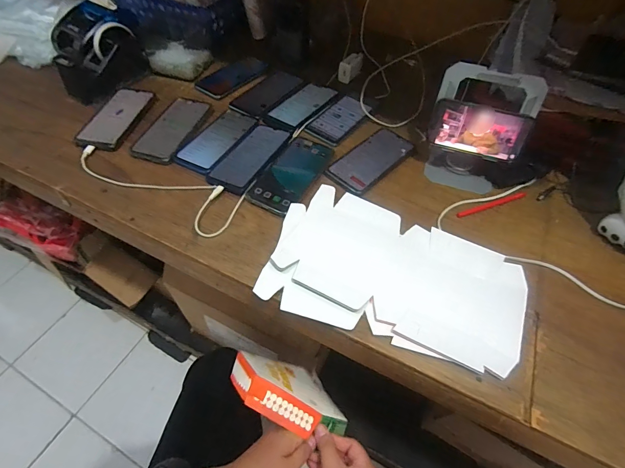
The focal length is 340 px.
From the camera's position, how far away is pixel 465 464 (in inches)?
32.46

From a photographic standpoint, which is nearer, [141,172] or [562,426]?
[562,426]

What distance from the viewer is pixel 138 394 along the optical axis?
1095mm

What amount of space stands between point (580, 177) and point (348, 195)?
39.7 cm

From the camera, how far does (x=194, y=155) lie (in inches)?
23.35

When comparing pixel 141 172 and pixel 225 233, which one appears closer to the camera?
pixel 225 233

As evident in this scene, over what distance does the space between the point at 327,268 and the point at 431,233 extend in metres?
0.17

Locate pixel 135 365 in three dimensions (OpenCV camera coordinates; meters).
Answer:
(-0.582, 0.431, 1.131)

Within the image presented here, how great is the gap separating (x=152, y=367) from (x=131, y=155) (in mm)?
812

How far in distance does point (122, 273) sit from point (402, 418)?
0.85 metres

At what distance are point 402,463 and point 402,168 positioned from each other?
0.74m

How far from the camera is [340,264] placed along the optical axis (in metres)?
0.48

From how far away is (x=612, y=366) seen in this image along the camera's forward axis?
40.6 cm

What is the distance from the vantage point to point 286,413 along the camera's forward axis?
1.377ft

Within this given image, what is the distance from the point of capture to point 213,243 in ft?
1.63

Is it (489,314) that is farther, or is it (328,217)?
(328,217)

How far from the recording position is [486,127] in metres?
0.55

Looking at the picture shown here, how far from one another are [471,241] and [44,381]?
4.420ft

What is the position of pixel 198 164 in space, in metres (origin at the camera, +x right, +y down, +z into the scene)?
(-0.193, -0.118, 0.585)

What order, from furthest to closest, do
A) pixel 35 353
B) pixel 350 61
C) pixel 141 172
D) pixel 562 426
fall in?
pixel 35 353, pixel 350 61, pixel 141 172, pixel 562 426

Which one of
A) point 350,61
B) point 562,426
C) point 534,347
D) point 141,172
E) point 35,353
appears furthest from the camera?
point 35,353

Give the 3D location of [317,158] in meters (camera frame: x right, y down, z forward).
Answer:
(0.009, -0.131, 0.600)

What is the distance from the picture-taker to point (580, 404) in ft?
1.24
